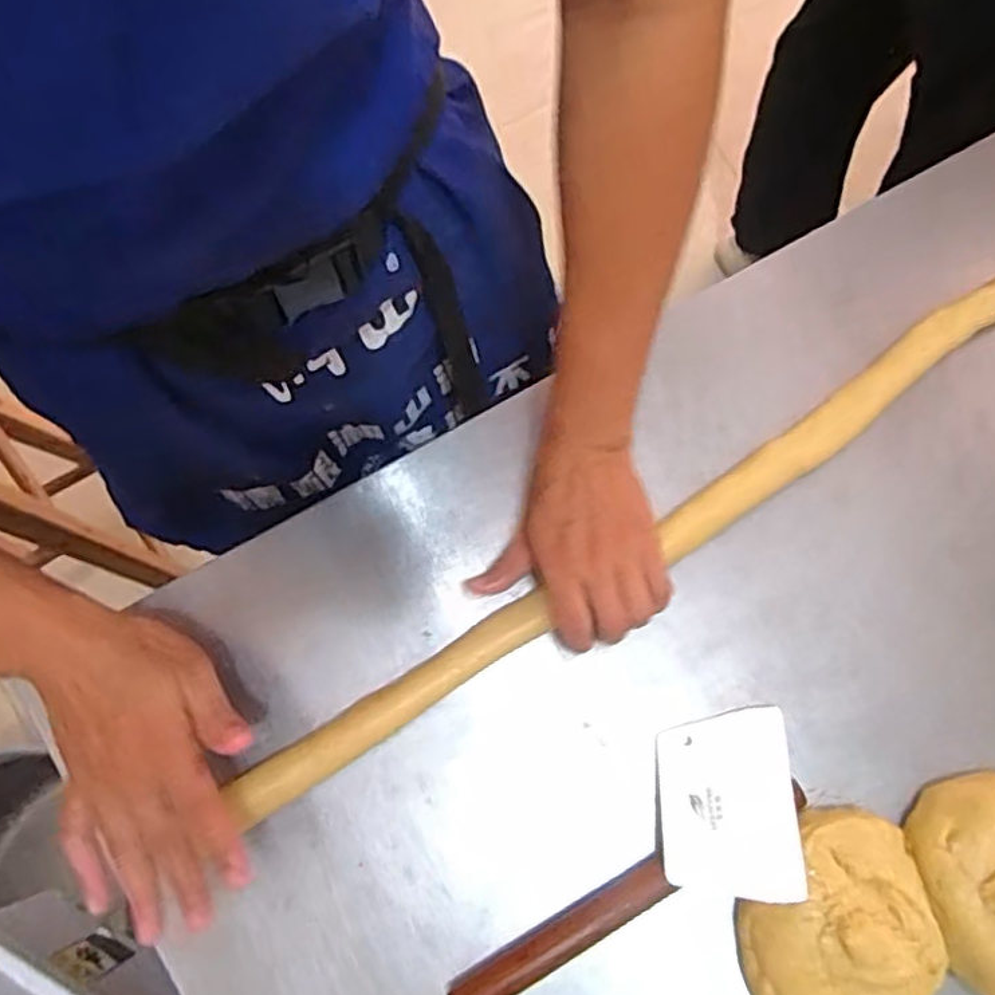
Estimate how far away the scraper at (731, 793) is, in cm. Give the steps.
Edges: (750, 706), (748, 901)
True size: about 13.8 cm
Size in pixels = sqrt((750 - 748)^2 + (901 - 706)^2) = 195 px
Focal length: about 780 px
Depth = focal length * true size / size in pixels = 780 * 13.8 / 195 = 55.2 cm
